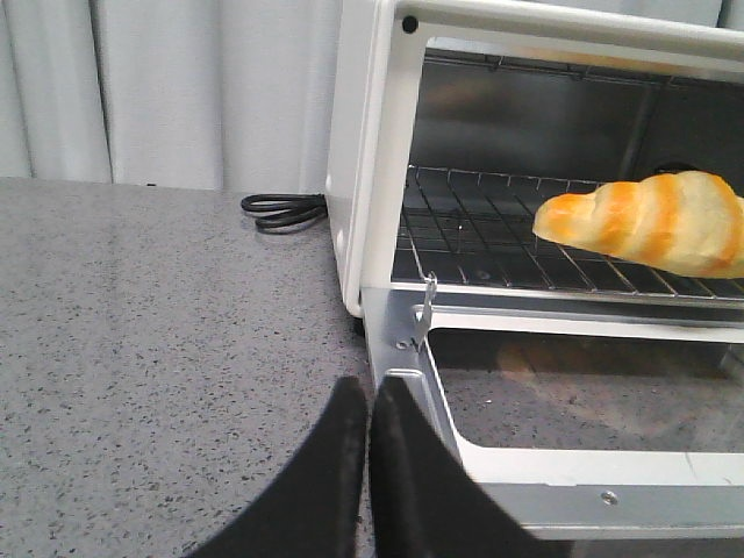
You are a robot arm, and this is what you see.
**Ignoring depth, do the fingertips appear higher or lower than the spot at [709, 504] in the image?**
higher

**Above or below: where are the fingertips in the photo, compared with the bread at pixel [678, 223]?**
below

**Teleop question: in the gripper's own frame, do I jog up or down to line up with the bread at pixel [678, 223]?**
down

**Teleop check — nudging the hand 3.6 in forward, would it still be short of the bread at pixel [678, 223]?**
yep

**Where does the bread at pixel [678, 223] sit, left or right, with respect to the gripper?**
right

